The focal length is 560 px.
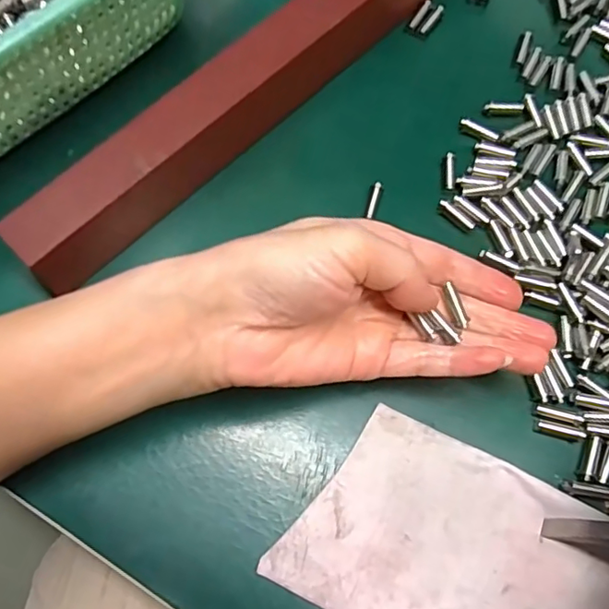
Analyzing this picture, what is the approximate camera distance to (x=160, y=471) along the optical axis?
0.237 m

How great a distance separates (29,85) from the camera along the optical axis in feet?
0.857

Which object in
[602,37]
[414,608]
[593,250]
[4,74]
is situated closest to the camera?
[414,608]

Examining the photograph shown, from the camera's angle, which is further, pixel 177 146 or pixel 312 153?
pixel 312 153

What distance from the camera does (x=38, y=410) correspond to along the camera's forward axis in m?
0.198

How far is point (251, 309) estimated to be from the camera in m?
0.198

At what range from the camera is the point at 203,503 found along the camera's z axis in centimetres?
23.4

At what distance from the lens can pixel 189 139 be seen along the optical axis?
0.260 m

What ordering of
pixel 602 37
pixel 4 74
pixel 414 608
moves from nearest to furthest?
pixel 414 608 → pixel 4 74 → pixel 602 37

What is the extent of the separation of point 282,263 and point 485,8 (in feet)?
0.797

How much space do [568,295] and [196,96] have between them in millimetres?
197

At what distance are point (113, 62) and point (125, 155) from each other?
74mm

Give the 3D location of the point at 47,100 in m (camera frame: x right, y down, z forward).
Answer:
(-0.125, -0.096, 0.277)

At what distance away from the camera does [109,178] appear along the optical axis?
246 millimetres

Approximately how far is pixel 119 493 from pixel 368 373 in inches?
4.75

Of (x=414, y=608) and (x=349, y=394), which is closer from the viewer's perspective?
(x=414, y=608)

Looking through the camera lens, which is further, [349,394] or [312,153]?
[312,153]

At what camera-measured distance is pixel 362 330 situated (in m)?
0.229

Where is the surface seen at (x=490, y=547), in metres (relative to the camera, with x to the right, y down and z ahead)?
(0.079, 0.105, 0.230)

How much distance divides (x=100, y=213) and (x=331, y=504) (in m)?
0.160

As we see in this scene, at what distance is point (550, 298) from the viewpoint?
0.273 meters

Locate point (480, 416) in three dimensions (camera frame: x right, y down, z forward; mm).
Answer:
(81, 54, 259)
